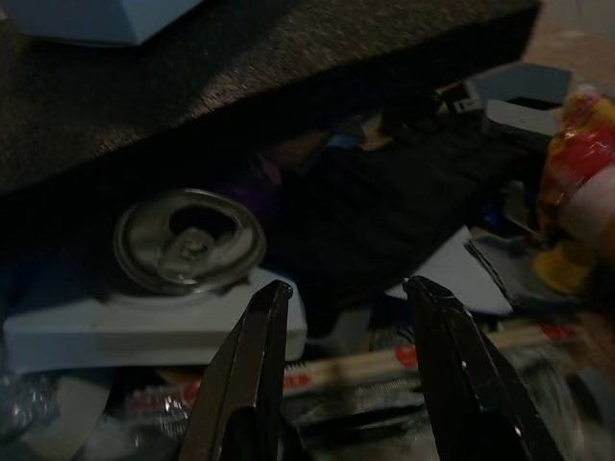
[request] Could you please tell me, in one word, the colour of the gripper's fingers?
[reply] Black
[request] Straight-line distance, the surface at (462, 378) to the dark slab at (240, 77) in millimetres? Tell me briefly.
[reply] Around 92 millimetres.
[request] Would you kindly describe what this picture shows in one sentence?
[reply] A dim, blurry view from a gripper shows a cluttered pile of items, including a metal can with its top facing the camera, a white object beneath it, and a large dark speckled slab above.
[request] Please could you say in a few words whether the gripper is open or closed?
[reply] It is open.
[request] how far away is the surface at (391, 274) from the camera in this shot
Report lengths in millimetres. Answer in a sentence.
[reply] I'd estimate 169 millimetres.
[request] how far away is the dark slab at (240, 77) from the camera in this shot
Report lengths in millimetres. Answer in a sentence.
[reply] That's 108 millimetres.
